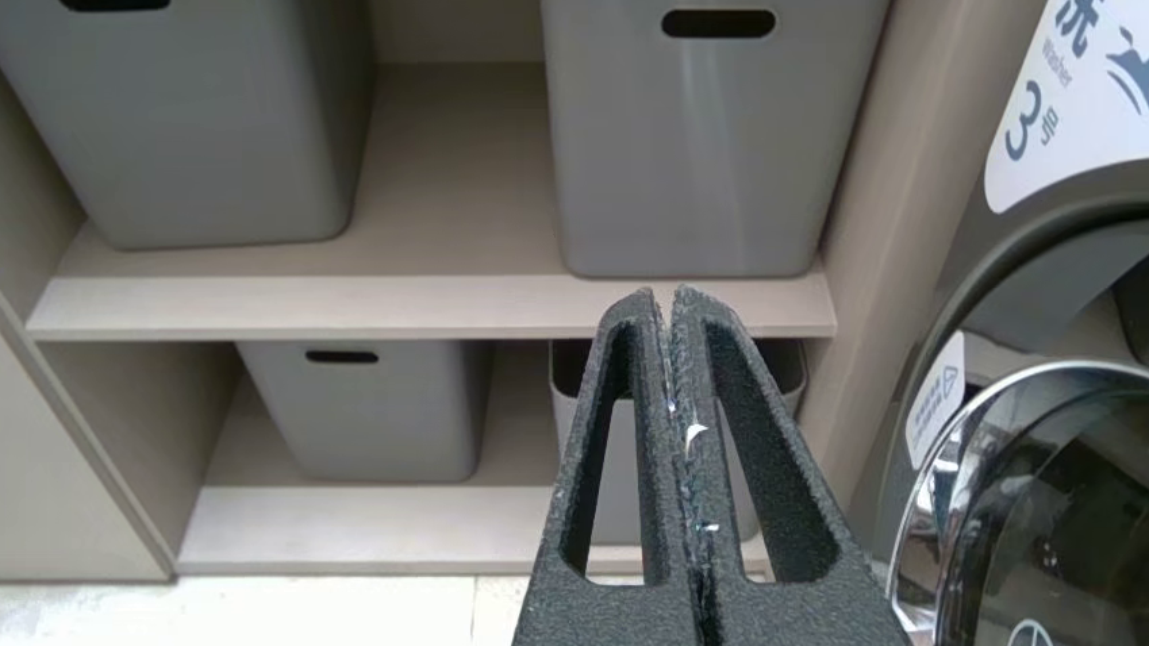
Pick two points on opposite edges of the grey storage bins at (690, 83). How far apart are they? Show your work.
Actual span ≈ 23.7 cm
Opposite edges: (548, 83), (865, 83)
Span in pixels = 865 - 548 = 317 px
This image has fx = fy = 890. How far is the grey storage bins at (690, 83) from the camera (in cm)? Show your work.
Depth = focal length · actual span / span in pixels = 890 · 23.7 / 317 = 66.5 cm
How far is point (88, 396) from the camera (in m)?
0.873
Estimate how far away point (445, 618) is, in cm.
106.7
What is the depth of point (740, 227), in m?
0.769
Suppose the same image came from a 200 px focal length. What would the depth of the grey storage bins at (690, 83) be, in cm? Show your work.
Depth = focal length · actual span / span in pixels = 200 · 23.7 / 317 = 15.0 cm
